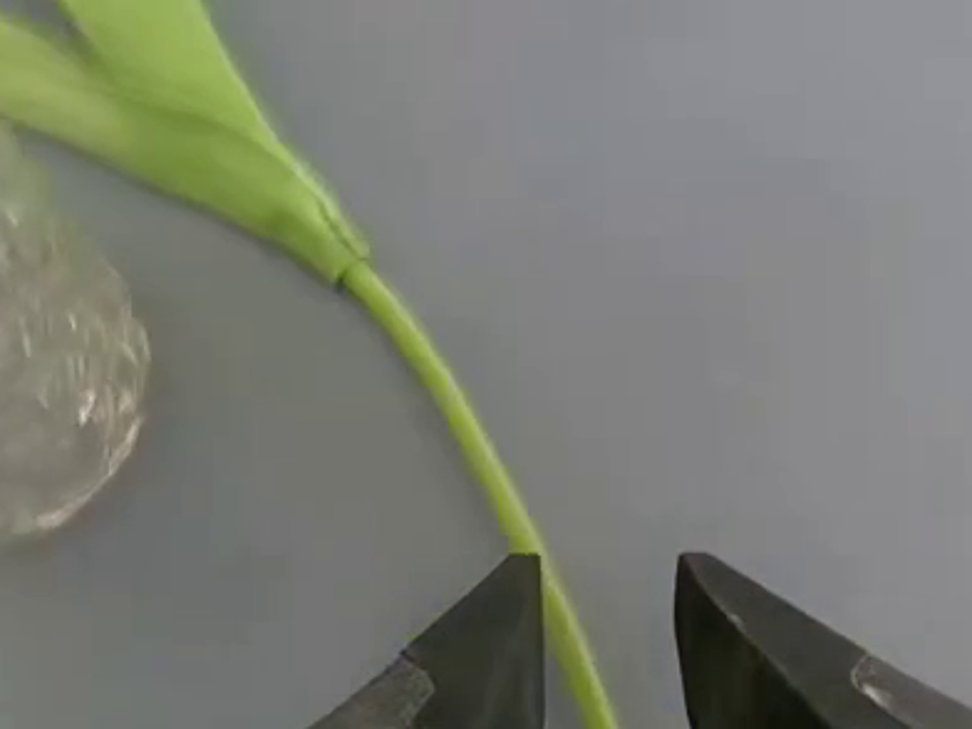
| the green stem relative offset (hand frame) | 0.5 centimeters left, 1.6 centimeters down and 1.4 centimeters forward |
